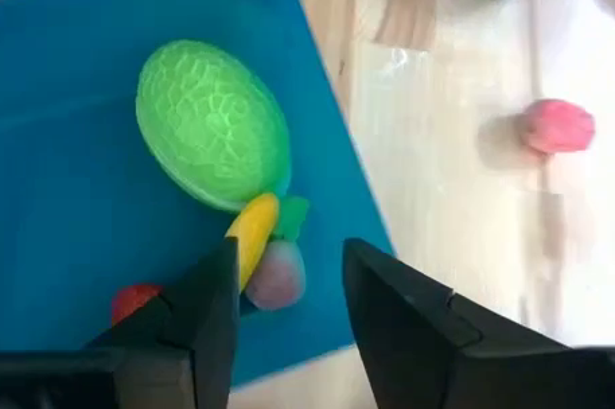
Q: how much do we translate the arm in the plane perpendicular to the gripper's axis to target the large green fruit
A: 2.7 cm left; 2.5 cm up
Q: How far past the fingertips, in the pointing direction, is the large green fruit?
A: Approx. 5.0 cm
